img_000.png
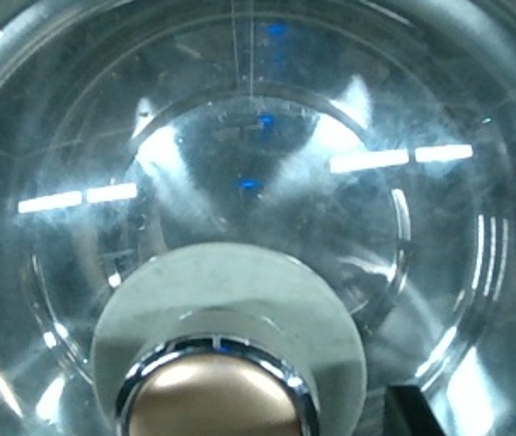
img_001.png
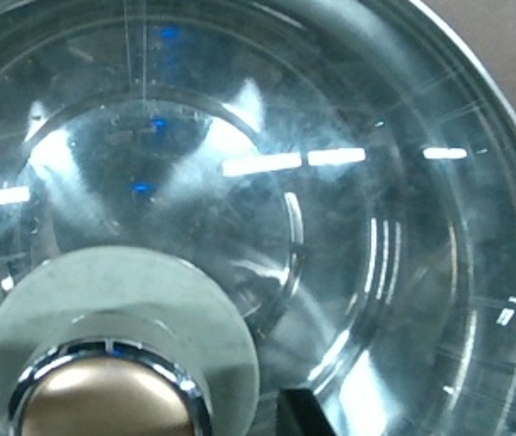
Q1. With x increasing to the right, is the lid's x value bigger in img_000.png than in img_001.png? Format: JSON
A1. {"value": "yes"}

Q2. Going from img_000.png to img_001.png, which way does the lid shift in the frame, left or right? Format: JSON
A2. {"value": "left"}

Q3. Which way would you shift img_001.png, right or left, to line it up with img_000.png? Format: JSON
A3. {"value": "right"}

